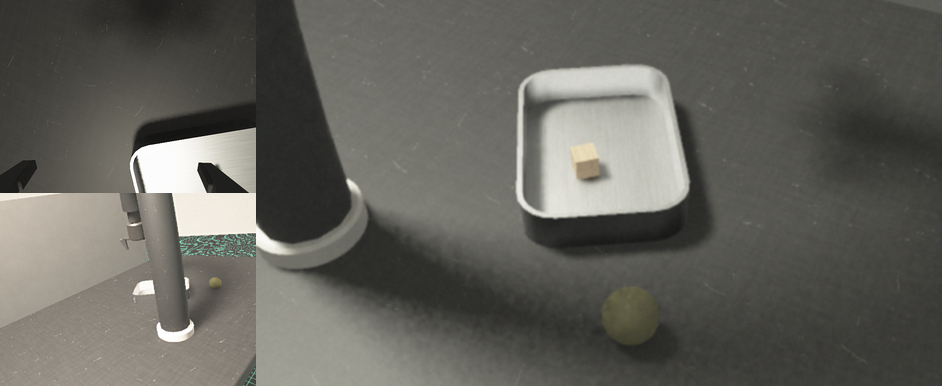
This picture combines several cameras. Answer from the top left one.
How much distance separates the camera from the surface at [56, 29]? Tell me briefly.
Its depth is about 25.3 cm.
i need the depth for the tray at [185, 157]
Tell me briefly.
It's 26.1 cm away.
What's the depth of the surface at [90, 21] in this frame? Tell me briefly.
I'd estimate 24.6 cm.
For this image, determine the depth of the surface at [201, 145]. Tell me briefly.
Somewhere near 25.5 cm.
